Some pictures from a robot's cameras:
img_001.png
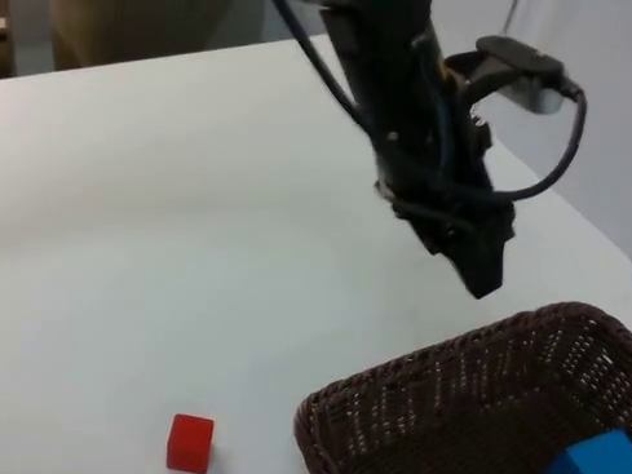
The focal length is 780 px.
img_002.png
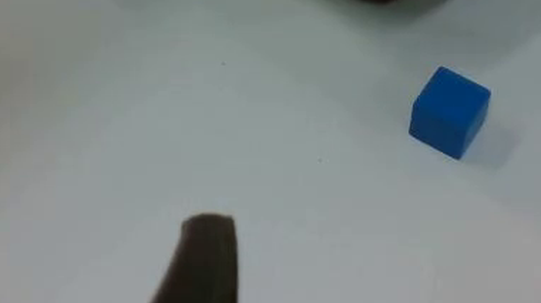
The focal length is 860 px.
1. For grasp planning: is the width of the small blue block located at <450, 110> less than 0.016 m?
no
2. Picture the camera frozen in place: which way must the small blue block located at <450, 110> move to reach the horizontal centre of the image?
left
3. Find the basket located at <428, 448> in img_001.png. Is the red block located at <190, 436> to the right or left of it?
left
